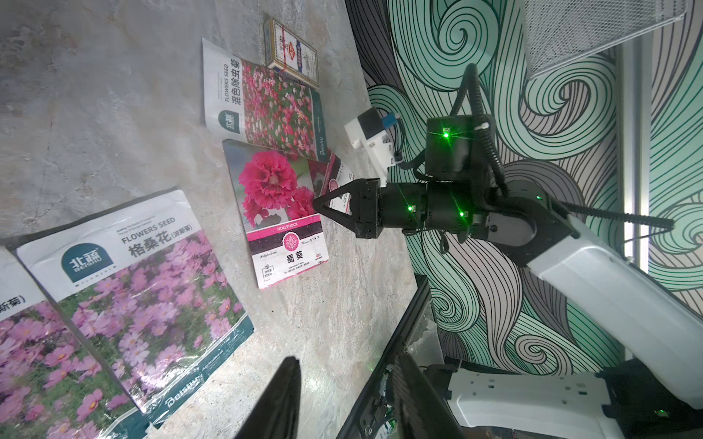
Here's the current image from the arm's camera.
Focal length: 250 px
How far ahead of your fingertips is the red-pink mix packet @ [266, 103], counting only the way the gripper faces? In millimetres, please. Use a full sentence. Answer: Counting only the direction the gripper points, the red-pink mix packet @ [266, 103] is ahead of the jaw tips by 304 millimetres.
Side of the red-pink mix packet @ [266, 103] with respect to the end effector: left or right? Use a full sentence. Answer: Relative to my fingers, the red-pink mix packet @ [266, 103] is on my left.
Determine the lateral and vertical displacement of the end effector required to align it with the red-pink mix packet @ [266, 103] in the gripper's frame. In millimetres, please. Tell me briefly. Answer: The gripper should go 109 millimetres left and 74 millimetres up.
